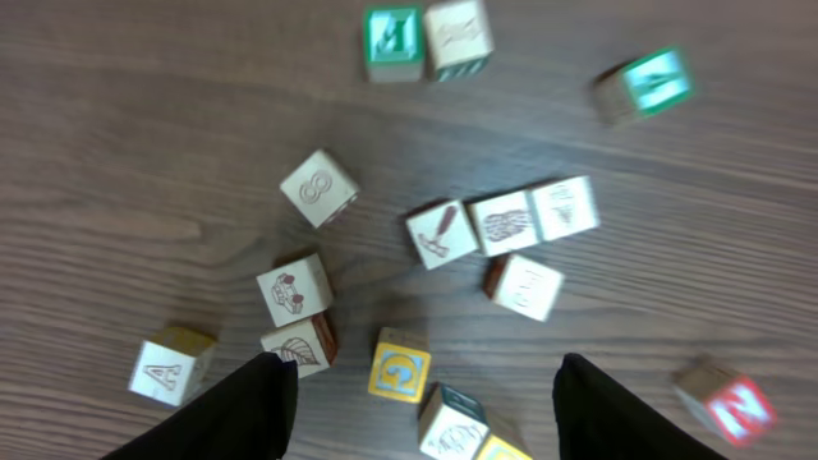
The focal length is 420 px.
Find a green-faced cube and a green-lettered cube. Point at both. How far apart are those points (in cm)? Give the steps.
Green-faced cube: at (393, 32), depth ≈ 21.9 cm
Green-lettered cube: at (648, 84), depth ≈ 22.1 cm
Offset across the image ≈ 14.0 cm
Depth offset = 22.1 − 21.9 = 0.2 cm
Total distance = √(offset across the image² + depth offset²) = √(14.0² + 0.2²) = 14.0 cm
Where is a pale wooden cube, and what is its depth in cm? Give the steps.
Position in the image: (320, 187)
Edges: (297, 167), (341, 210)
Span in the image = √((341 − 297)² + (210 − 167)²) = 62 px
Physical span ≈ 3.3 cm
Depth = focal length × physical span ÷ span in the image = 420 × 3.3 ÷ 62 = 22.4 cm
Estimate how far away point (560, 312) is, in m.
0.26
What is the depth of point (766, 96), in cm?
25.2
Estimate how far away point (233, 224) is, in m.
0.26
